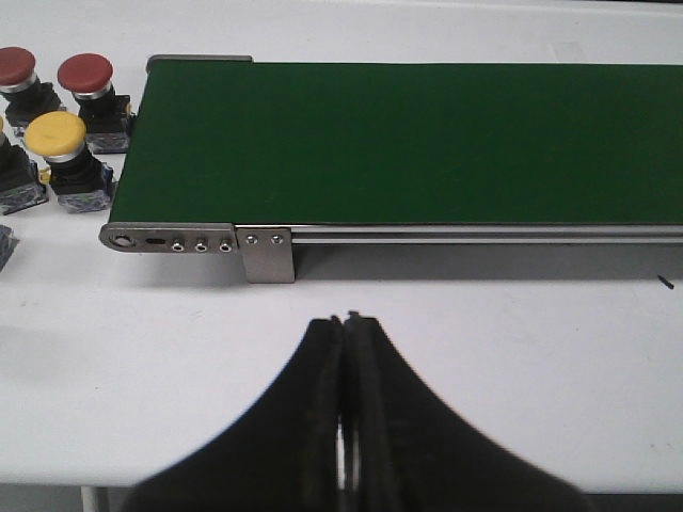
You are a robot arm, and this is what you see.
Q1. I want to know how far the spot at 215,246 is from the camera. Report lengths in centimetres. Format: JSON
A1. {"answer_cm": 32.5}

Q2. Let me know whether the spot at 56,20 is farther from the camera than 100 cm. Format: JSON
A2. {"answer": false}

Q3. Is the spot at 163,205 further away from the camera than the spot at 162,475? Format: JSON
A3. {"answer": true}

